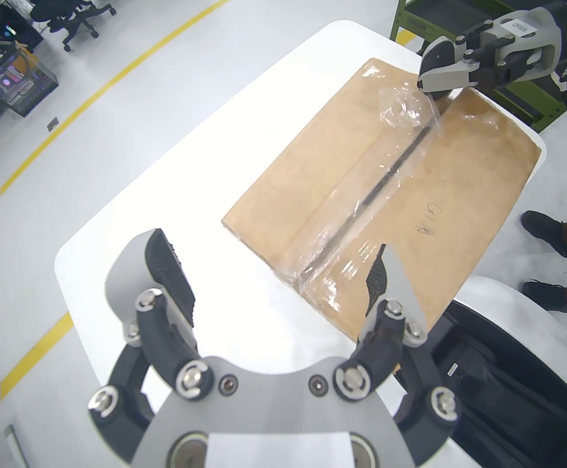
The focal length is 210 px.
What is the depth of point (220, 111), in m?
0.517
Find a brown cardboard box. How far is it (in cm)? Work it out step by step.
Location: (445, 213)
Edges: (309, 122), (473, 267)
Size in the image = sqrt((473 - 309)^2 + (267 - 122)^2) = 219 px
True size ≈ 24.4 cm
Depth = focal length * true size / size in the image = 210 * 24.4 / 219 = 23.4 cm
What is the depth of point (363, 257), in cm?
21.8
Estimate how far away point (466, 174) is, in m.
0.220
